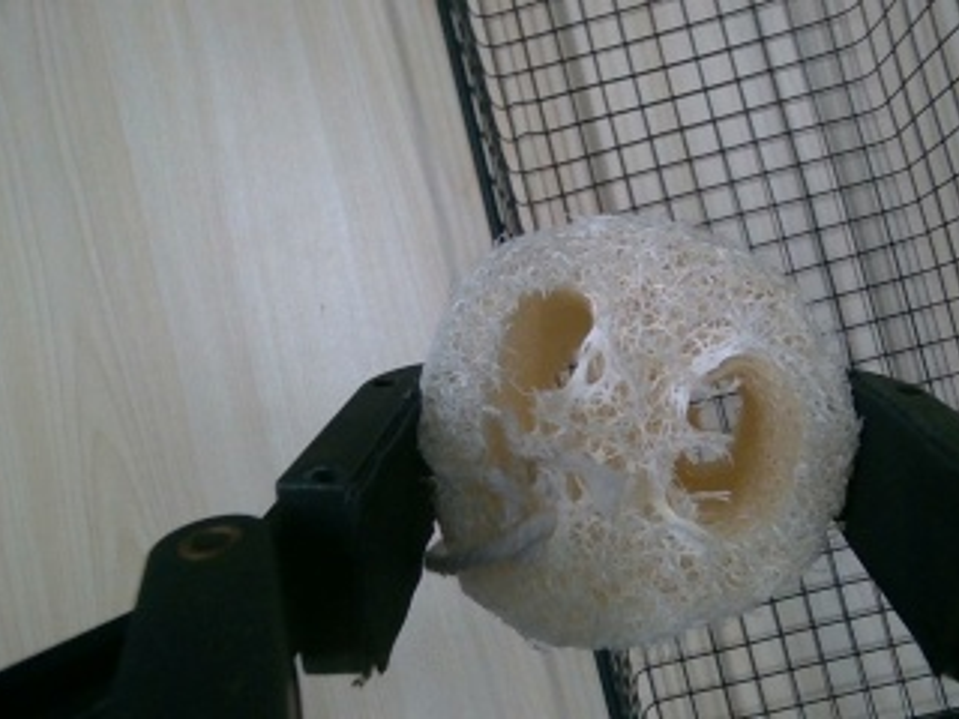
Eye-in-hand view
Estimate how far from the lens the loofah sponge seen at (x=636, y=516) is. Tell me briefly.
From the viewpoint of this photo, the loofah sponge seen at (x=636, y=516) is 0.074 m away.
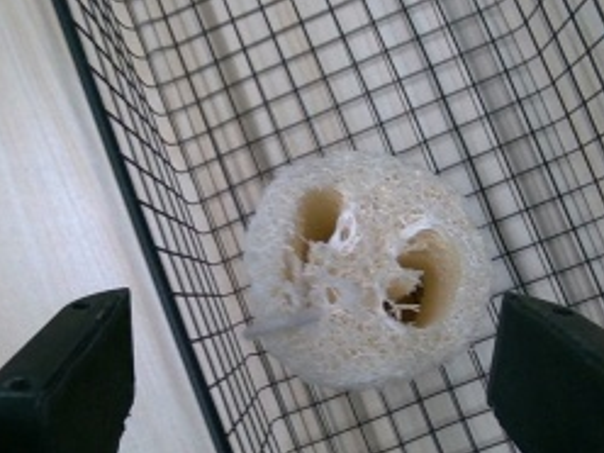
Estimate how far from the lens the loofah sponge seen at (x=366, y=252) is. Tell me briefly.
From the viewpoint of this photo, the loofah sponge seen at (x=366, y=252) is 0.129 m away.
